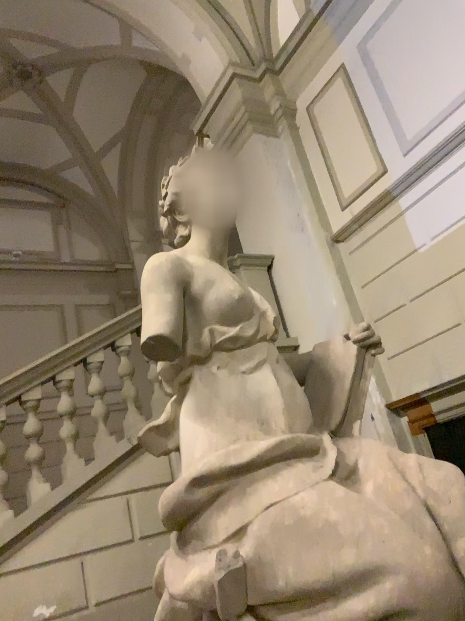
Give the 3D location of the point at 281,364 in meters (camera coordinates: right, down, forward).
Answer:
(0.23, 0.27, 2.38)

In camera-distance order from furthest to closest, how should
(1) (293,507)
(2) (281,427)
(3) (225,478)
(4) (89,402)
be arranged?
(4) (89,402), (2) (281,427), (3) (225,478), (1) (293,507)

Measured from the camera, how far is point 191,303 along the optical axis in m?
2.29

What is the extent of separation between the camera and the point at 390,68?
14.2 feet

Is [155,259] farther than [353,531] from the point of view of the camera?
Yes

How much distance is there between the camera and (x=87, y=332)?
12.7 feet

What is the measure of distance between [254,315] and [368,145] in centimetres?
289

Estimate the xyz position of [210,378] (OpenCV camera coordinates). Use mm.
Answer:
(-88, 319, 2221)

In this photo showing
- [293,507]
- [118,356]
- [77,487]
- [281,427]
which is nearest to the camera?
[293,507]

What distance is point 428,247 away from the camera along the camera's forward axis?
401cm

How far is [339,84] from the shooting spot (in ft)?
15.9

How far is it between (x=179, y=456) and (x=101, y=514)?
1.58m

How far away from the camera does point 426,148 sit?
4023 millimetres

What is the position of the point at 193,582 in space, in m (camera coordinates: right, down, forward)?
(-0.13, 0.94, 1.76)

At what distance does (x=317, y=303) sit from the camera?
4648 millimetres

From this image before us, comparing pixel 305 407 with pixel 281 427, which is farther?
pixel 305 407

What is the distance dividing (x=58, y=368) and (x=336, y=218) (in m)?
2.84

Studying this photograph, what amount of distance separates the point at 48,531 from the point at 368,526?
87.6 inches

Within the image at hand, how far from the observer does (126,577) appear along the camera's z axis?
321 cm

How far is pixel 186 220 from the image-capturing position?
2648 mm

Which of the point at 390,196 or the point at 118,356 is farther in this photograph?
the point at 390,196

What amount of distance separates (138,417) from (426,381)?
7.31 ft

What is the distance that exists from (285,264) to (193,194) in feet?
7.89
